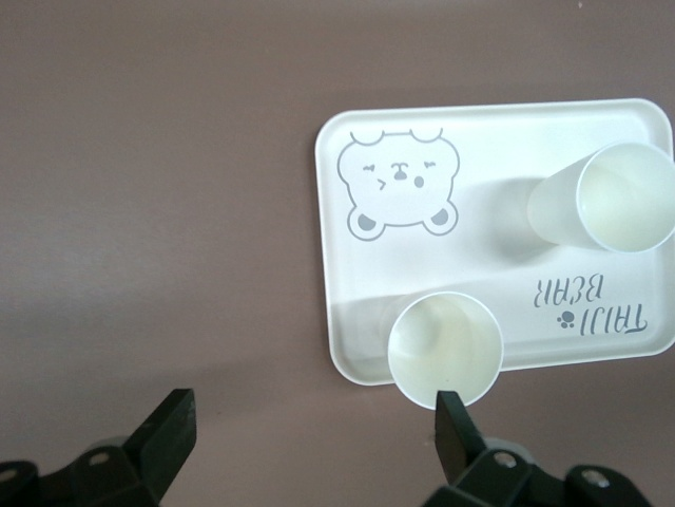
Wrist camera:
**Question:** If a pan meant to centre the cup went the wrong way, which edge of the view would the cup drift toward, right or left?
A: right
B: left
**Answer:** A

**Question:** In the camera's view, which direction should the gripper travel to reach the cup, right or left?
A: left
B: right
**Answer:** B

